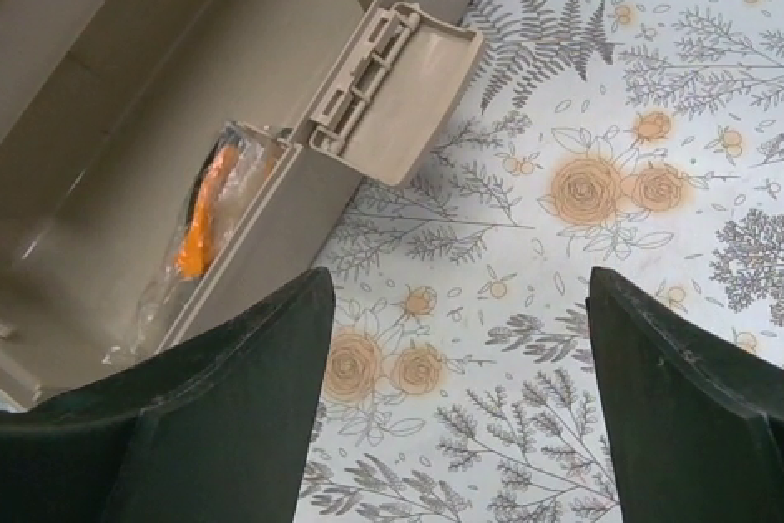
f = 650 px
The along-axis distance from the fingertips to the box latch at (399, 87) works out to 0.17 meters.
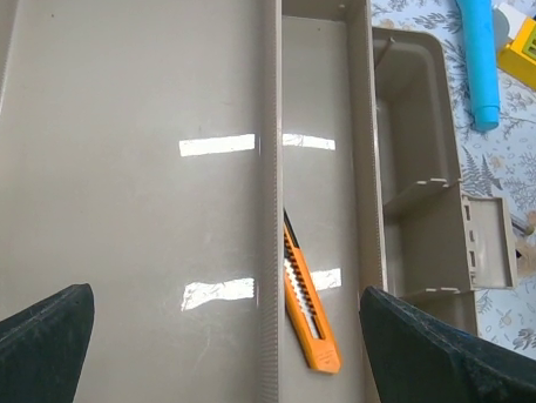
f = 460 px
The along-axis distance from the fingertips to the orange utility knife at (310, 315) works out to 0.09 meters.
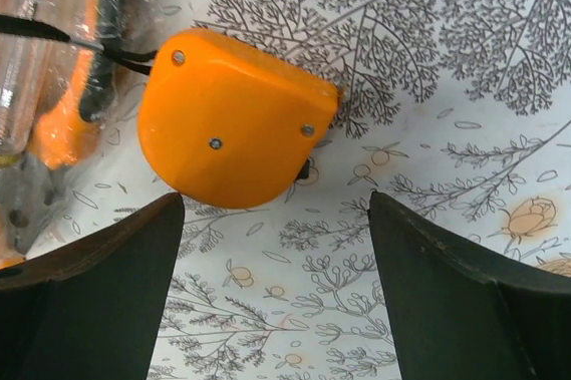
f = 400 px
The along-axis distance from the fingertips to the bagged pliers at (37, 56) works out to 0.02 meters.
